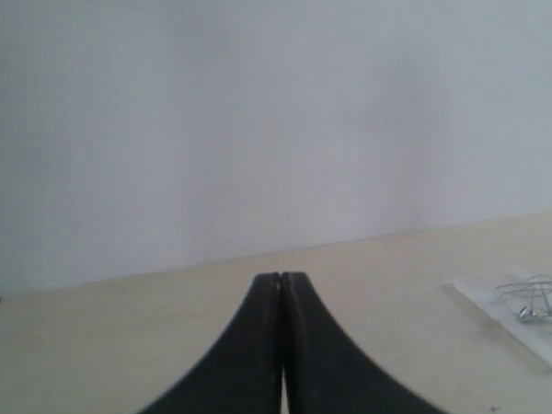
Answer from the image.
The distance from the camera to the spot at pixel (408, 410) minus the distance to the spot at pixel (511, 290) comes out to -59 centimeters.
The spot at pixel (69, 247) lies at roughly 68 centimeters from the camera.
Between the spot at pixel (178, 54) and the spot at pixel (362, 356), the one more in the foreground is the spot at pixel (362, 356).
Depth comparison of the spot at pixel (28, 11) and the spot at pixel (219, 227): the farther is the spot at pixel (219, 227).
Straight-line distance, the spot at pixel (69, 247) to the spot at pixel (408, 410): 70 centimeters.
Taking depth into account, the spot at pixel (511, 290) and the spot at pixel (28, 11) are 73 centimeters apart.
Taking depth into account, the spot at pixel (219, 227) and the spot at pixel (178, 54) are 27 centimeters apart.
